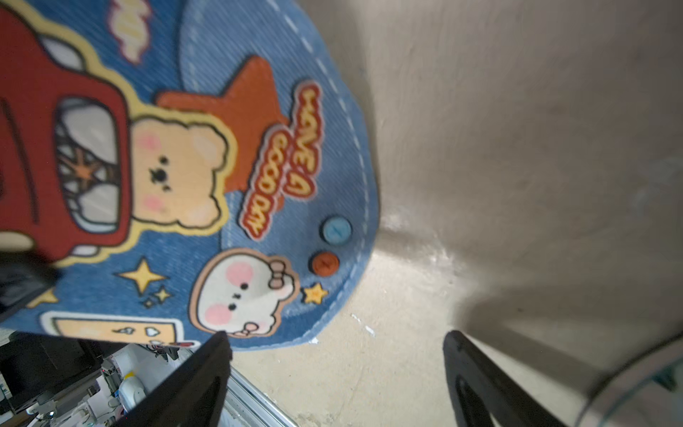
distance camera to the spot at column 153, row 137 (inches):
2.9
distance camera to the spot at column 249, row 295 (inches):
4.6
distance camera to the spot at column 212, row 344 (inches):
3.3
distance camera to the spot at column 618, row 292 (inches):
2.8
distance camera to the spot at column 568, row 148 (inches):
2.7
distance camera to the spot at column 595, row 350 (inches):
3.1
